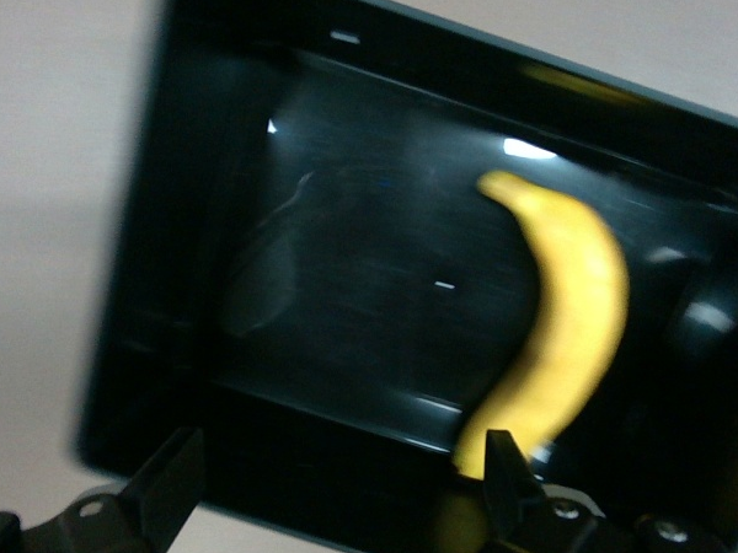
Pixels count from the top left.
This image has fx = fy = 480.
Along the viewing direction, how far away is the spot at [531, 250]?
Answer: Estimated at 29.3 cm.
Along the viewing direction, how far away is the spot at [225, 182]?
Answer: Estimated at 29.3 cm.
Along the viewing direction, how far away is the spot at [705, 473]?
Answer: Estimated at 25.6 cm.
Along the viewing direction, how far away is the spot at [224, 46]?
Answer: Estimated at 23.9 cm.
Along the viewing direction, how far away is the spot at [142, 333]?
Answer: Estimated at 25.1 cm.
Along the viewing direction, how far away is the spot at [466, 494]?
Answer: Estimated at 29.5 cm.
